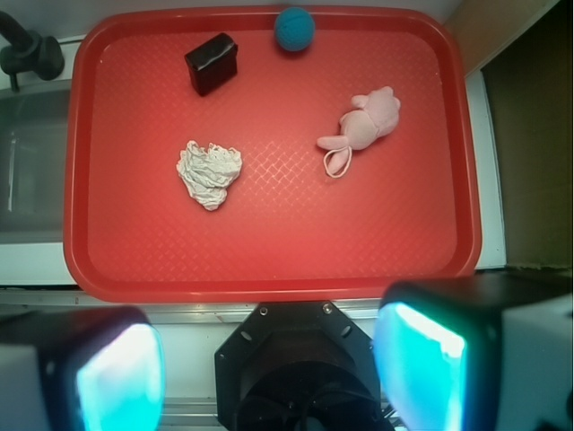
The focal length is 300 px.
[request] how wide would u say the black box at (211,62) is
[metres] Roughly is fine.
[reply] 0.05
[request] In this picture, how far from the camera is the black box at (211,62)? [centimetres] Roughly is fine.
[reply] 27
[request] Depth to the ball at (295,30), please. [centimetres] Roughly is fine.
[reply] 28
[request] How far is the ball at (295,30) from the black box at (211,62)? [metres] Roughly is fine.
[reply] 0.09
